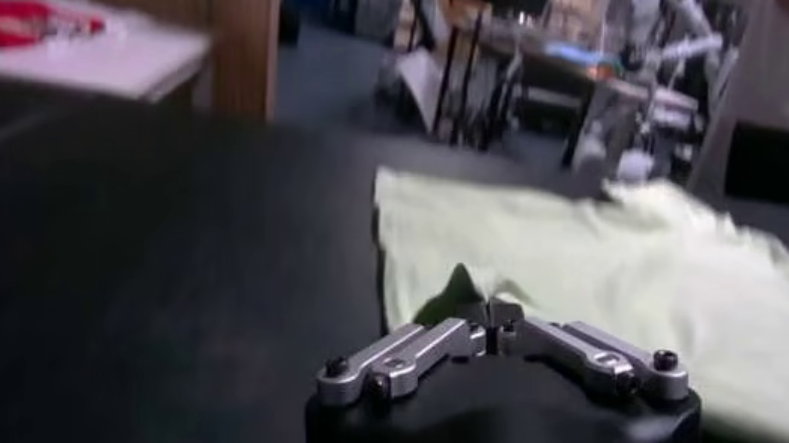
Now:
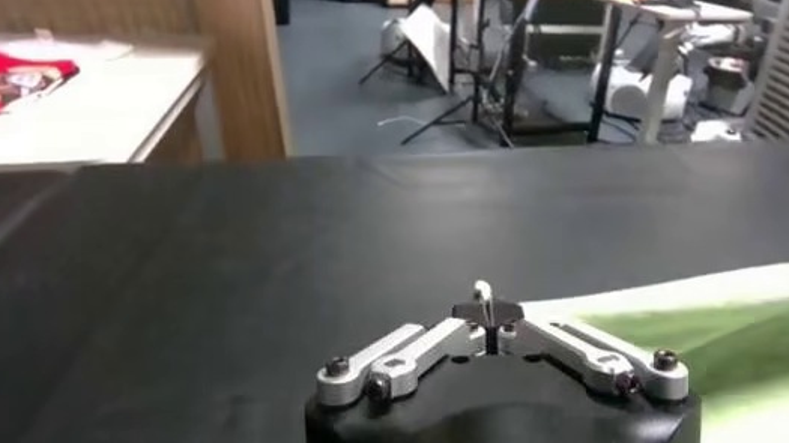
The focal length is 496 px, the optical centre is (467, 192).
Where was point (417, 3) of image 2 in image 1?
[416, 46]
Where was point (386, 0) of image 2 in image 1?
[392, 41]
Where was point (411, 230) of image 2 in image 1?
[344, 178]
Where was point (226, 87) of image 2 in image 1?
[224, 75]
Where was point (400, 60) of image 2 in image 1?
[392, 97]
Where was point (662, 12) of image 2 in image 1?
[620, 89]
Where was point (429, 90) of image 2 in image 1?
[413, 128]
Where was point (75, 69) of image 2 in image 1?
[103, 24]
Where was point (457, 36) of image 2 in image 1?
[448, 85]
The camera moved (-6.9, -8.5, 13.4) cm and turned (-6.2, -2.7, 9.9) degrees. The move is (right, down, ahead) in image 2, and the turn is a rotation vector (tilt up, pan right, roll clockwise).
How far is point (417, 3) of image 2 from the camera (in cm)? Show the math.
Match in image 1: (416, 46)
Lens distortion: small
Corrected for the turn = (416, 46) rotated by (6.2, 2.7, -9.9) degrees = (408, -4)
Disparity in x = 408 − 417 = -9 px, too small to triangulate
Depth ≈ 372.3 cm
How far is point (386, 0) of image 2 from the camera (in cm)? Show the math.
Match in image 1: (392, 41)
Lens distortion: small
Corrected for the turn = (392, 41) rotated by (6.2, 2.7, -9.9) degrees = (383, -4)
Disparity in y = -4 − 0 = -4 px, too small to triangulate
Depth ≈ 561.5 cm
